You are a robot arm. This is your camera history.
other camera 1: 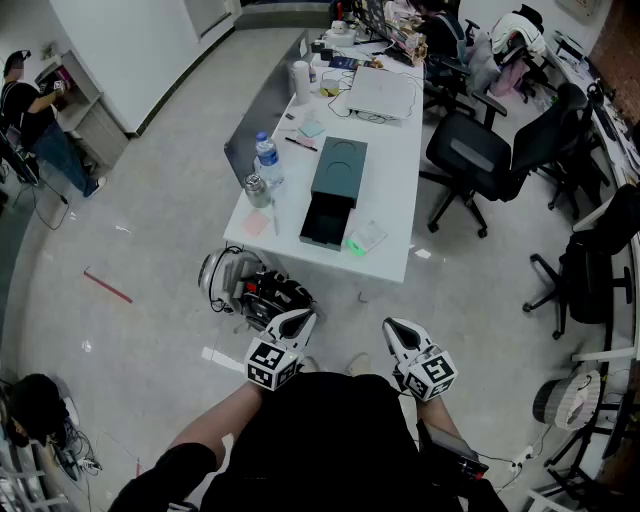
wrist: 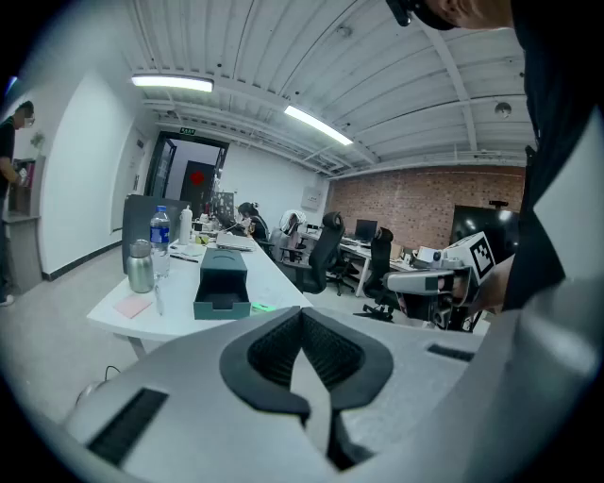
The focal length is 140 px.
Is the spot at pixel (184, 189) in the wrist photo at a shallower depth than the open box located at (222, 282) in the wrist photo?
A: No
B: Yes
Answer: A
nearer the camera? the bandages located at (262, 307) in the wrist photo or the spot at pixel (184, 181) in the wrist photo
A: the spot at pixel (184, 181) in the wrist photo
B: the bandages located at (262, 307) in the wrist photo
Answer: B
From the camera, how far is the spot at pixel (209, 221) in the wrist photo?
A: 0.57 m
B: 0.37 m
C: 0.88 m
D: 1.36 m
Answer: D
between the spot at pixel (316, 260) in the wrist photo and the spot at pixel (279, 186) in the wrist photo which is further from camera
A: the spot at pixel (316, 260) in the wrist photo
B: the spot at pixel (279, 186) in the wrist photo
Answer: B
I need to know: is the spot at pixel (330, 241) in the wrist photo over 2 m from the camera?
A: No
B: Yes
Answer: A
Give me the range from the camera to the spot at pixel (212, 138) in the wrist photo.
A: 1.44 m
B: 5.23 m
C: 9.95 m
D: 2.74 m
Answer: D
